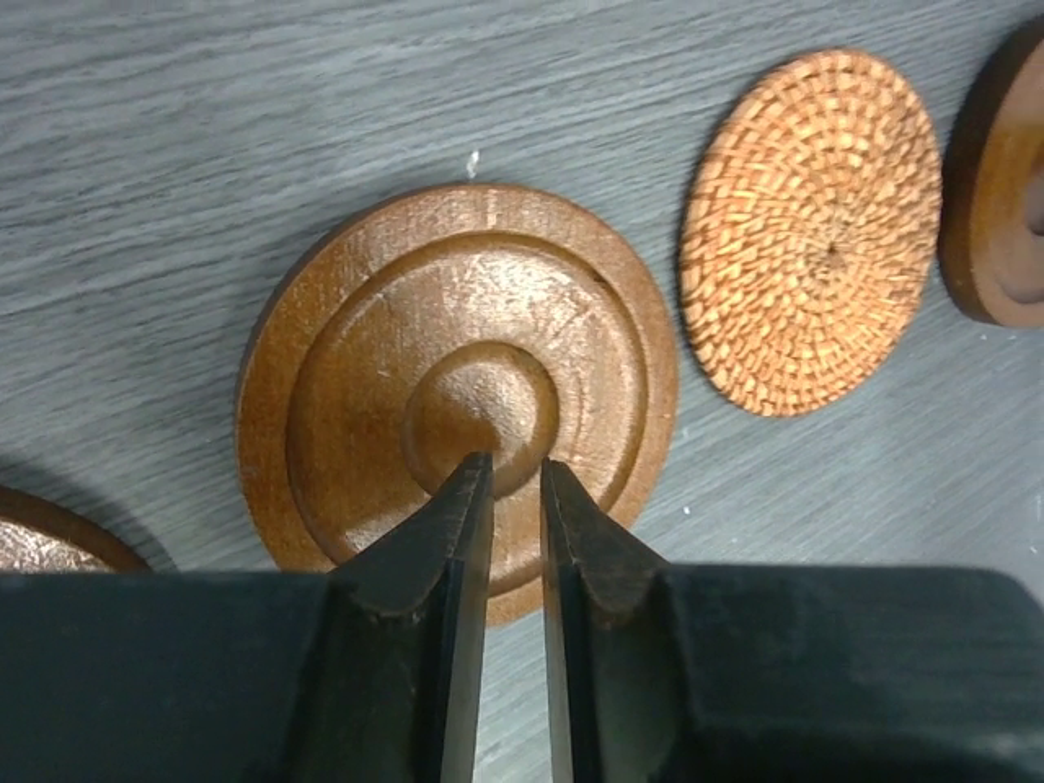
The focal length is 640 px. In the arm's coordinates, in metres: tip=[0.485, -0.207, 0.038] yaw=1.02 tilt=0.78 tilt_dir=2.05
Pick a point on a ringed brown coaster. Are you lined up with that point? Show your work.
Ringed brown coaster: pixel (813, 216)
Spot straight below the gripper: (499, 457)
Offset right in the image: about 0.100 m
Offset up in the image: about 0.059 m
Image right, in the arm's axes = (cos(yaw), sin(yaw)) = (cos(1.02), sin(1.02)) = (0.523, 0.852)
Image up, in the arm's axes = (-sin(yaw), cos(yaw)) = (-0.852, 0.523)
Move = offset right * image right + offset up * image up = 0.100 * (0.523, 0.852) + 0.059 * (-0.852, 0.523) = (0.002, 0.116) m
Target = tip + move = (0.485, -0.207) + (0.002, 0.116) = (0.487, -0.091) m
Length of the move = sqrt(0.002^2 + 0.116^2) = 0.116 m
Lined up (within 0.02 m)? 0.116 >= 0.02, so no
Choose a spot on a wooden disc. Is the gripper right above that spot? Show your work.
Wooden disc: pixel (990, 237)
Spot straight below the gripper: (499, 457)
Offset right in the image: about 0.184 m
Offset up in the image: about 0.054 m
Image right, in the arm's axes = (cos(yaw), sin(yaw)) = (cos(1.02), sin(1.02)) = (0.523, 0.852)
Image up, in the arm's axes = (-sin(yaw), cos(yaw)) = (-0.852, 0.523)
Move = offset right * image right + offset up * image up = 0.184 * (0.523, 0.852) + 0.054 * (-0.852, 0.523) = (0.050, 0.185) m
Target = tip + move = (0.485, -0.207) + (0.050, 0.185) = (0.535, -0.022) m
Length of the move = sqrt(0.050^2 + 0.185^2) = 0.192 m
Lined up (within 0.02 m)? 0.192 >= 0.02, so no
